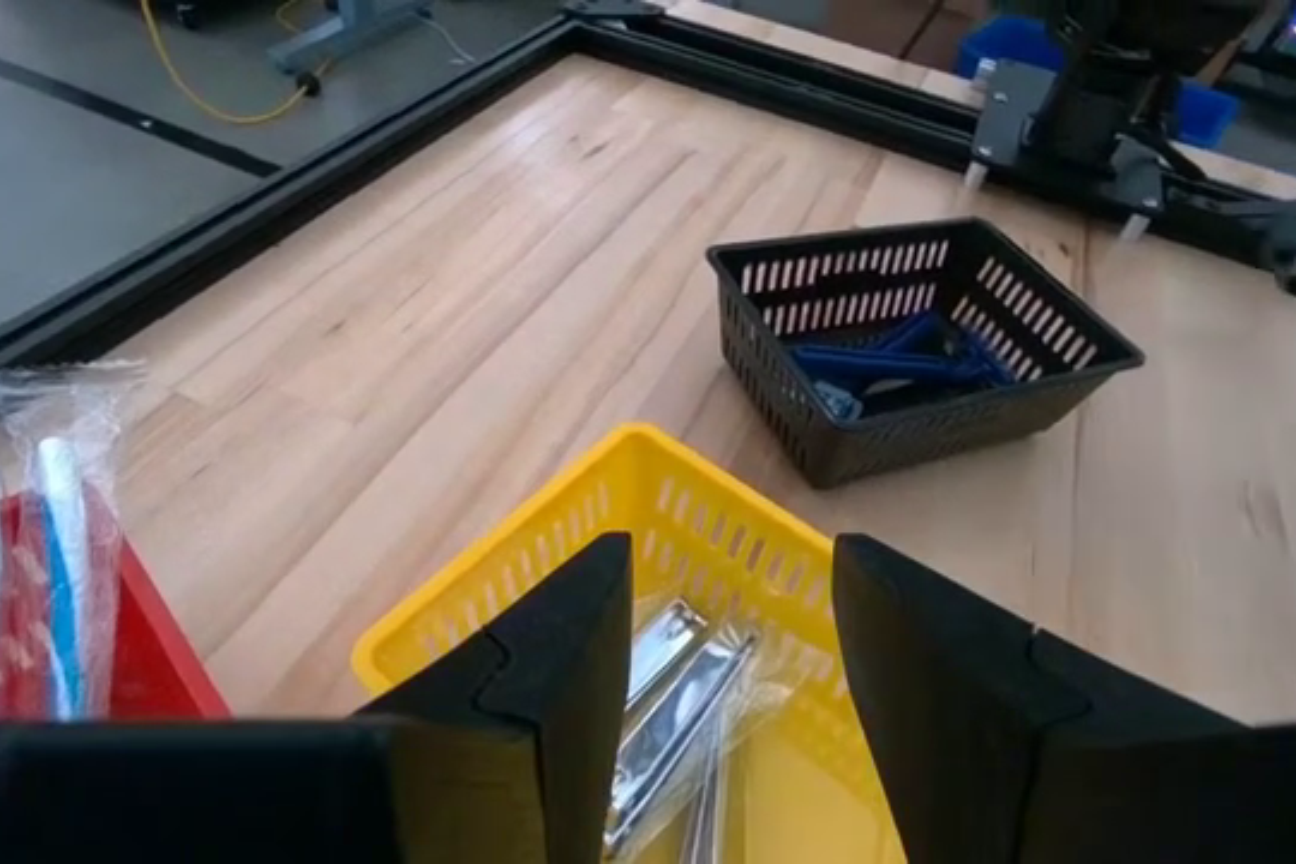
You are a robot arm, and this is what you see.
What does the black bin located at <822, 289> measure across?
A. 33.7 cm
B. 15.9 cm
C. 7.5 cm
B. 15.9 cm

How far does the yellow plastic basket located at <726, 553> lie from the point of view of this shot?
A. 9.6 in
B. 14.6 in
A. 9.6 in

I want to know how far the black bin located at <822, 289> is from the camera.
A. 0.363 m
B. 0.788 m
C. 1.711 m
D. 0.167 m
A. 0.363 m

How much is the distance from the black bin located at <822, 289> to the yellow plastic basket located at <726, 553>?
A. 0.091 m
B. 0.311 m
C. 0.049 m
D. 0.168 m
D. 0.168 m

